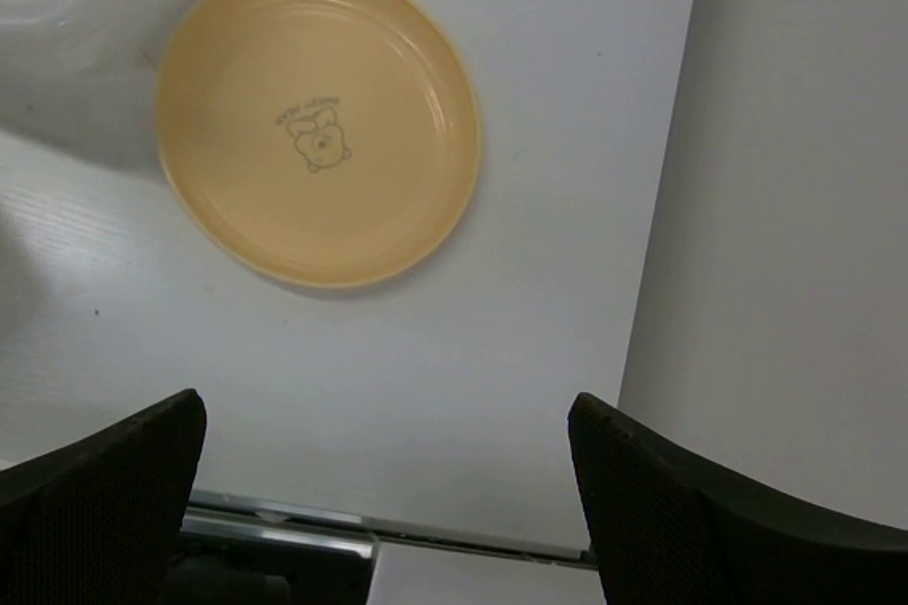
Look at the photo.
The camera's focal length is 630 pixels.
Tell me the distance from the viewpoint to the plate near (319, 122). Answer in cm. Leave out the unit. 39.5
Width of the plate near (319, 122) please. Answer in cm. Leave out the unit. 19.9
